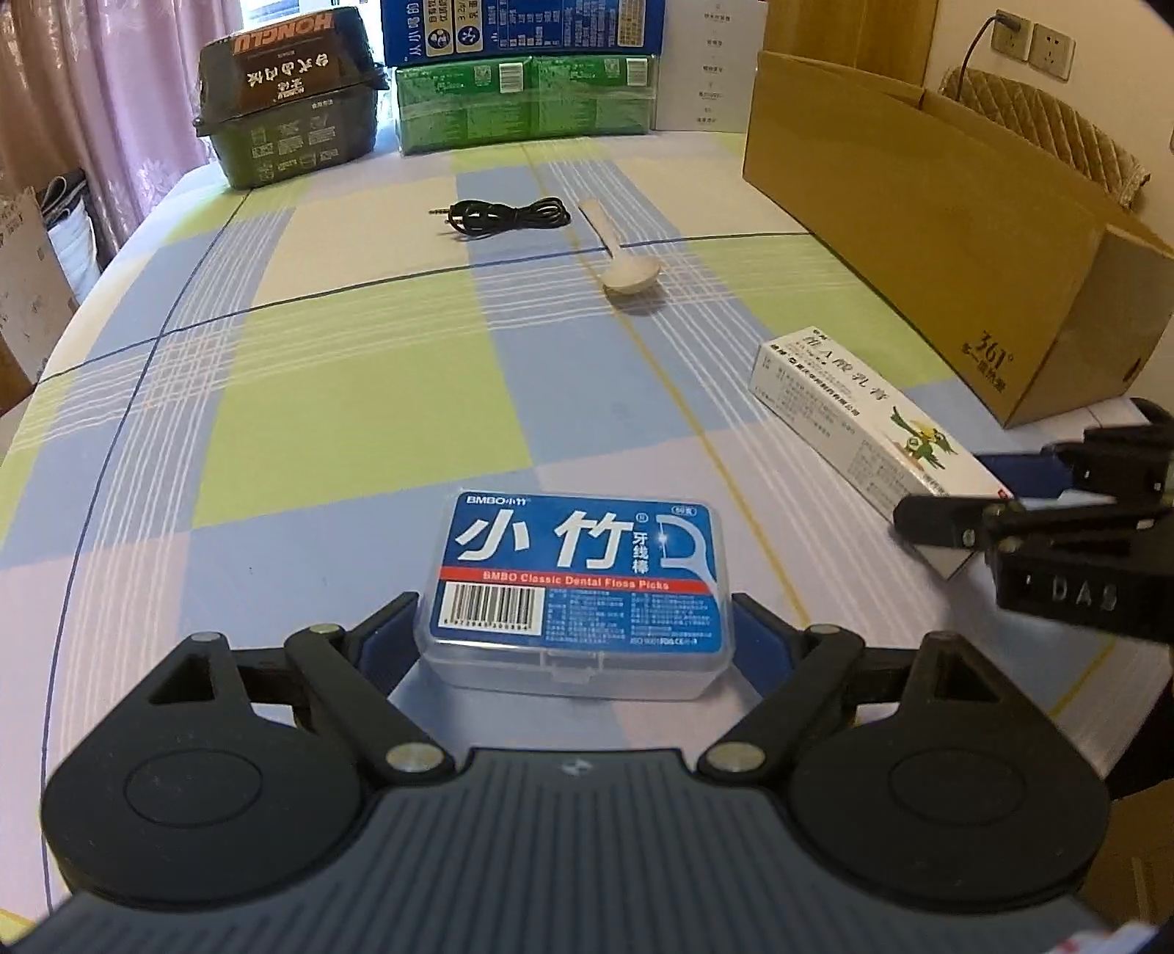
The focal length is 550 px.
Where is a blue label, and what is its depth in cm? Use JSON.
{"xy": [601, 574], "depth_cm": 13.8}
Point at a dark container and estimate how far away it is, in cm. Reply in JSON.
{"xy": [287, 91], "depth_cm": 36.9}
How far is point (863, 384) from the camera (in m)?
0.209
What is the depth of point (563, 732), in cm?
14.6
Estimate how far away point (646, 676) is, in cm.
13.0
